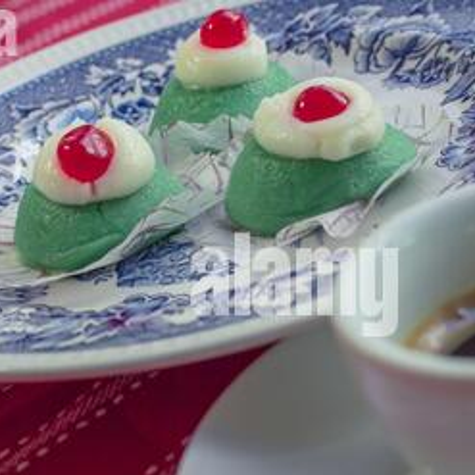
End to end, the white icing topping at (324, 131) spans about 3.5 cm.
The span of the green marzipan pastry at (306, 183) along its longest direction is 5.3 cm.
The red candied cherry at (85, 152) measures 1.5 cm across.
In the real scene, the green marzipan pastry at (306, 183) and the cassata mignon pastry at (312, 154) are separated by 0.8 cm, point to point.
